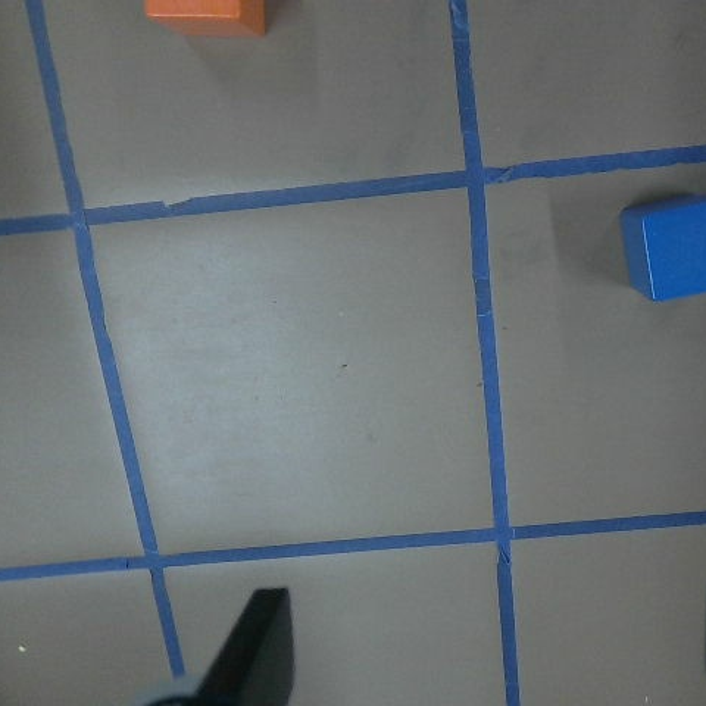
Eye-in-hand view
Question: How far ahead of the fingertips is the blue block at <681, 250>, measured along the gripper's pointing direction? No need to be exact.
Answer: 22 cm.

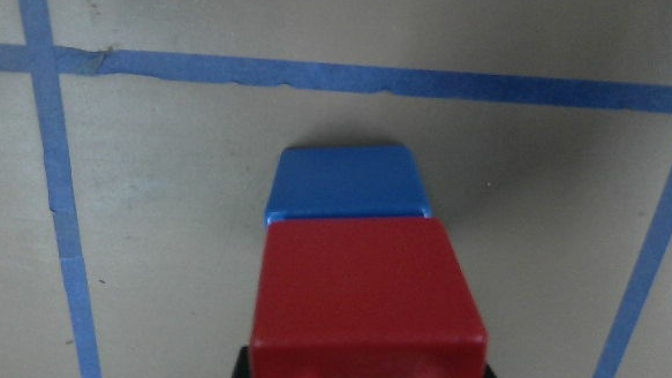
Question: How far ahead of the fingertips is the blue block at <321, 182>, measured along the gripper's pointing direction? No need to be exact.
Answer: 2 cm.

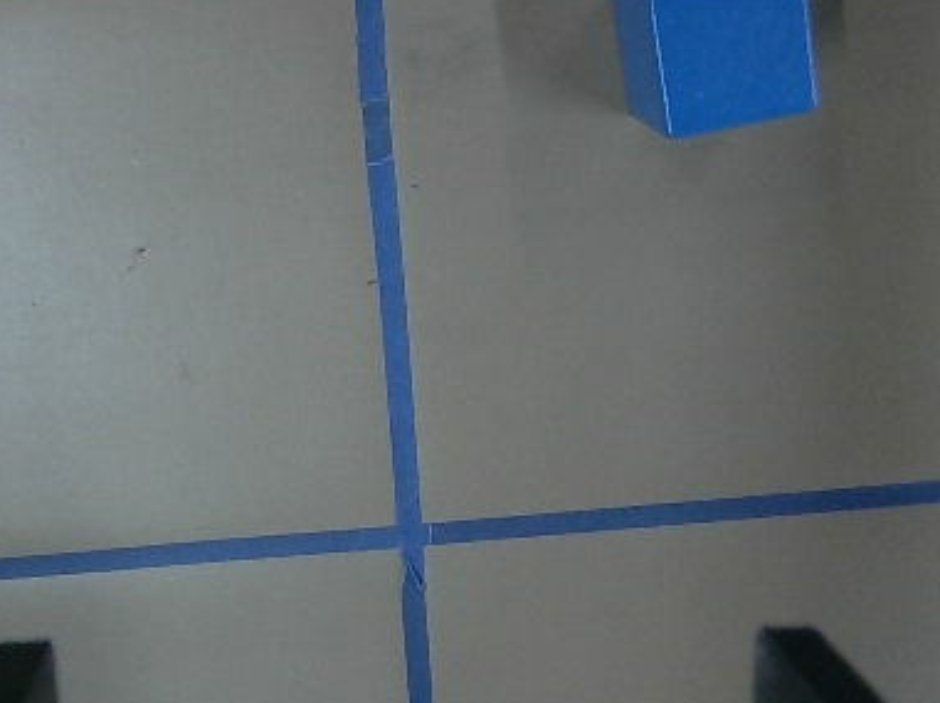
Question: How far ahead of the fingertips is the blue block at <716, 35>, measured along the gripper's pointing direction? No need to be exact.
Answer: 21 cm.

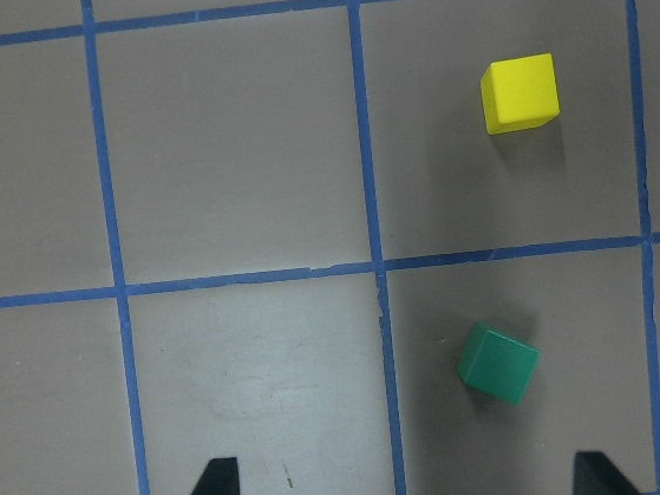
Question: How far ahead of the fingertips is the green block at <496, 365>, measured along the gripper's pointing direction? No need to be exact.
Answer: 29 cm.

